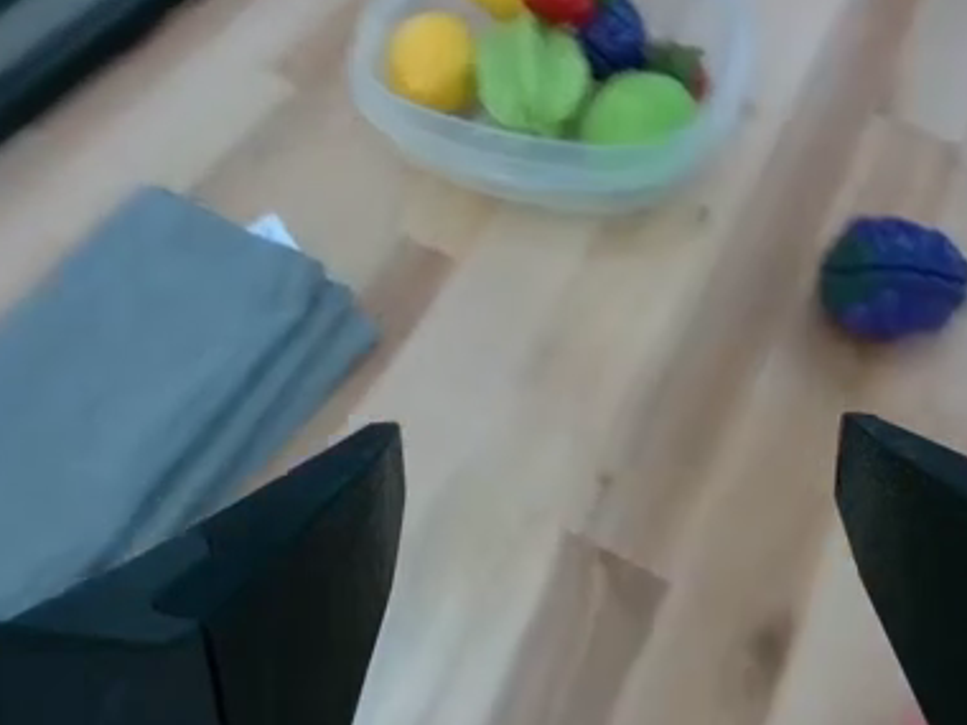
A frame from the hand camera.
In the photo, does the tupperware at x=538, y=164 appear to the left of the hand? Yes
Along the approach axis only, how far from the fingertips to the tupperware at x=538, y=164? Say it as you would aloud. Two hundred thirty-three millimetres
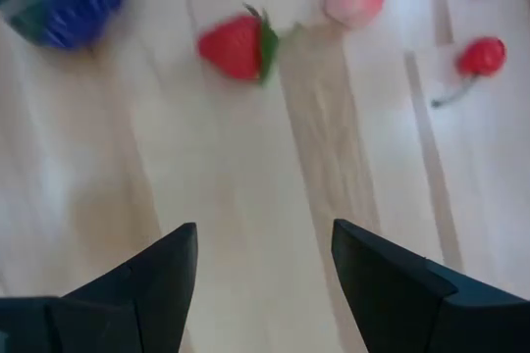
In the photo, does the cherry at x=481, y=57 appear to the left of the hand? No
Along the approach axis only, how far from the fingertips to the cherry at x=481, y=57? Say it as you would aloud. One hundred twenty-two millimetres
